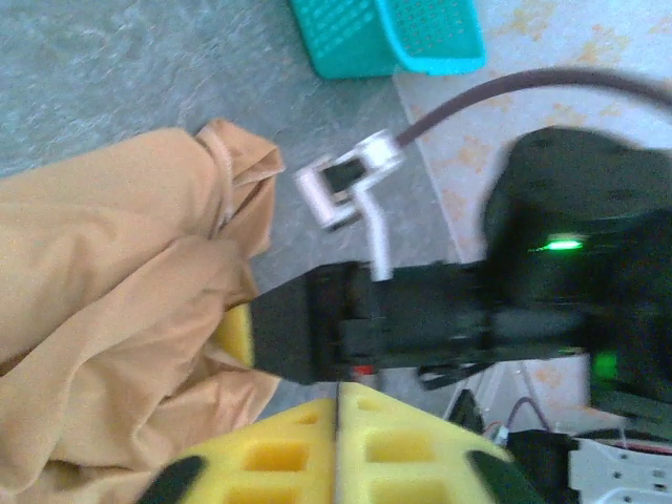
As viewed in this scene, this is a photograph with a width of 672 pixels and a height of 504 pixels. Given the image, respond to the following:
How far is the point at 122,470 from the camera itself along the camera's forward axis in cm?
21.2

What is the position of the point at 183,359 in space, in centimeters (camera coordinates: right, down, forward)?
(-8.3, 6.0, 23.1)

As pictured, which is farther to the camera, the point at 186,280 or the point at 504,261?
the point at 186,280

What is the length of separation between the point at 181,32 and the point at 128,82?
68 millimetres

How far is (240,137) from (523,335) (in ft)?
0.766

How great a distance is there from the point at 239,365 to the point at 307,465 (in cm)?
21.9

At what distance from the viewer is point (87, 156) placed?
23.7cm

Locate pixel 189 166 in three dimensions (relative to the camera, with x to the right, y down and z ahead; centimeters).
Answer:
(-8.9, -5.4, 25.9)

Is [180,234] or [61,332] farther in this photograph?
[180,234]

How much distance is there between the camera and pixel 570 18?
1.593ft

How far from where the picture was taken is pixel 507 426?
65.9 cm

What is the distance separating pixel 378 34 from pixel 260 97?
112 millimetres

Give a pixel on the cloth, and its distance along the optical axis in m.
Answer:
[106,295], 0.194 m

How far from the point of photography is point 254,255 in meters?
0.324

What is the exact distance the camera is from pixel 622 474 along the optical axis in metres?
0.354

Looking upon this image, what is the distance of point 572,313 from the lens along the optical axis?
20.0 cm

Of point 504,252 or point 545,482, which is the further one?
point 545,482

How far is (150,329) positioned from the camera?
219mm
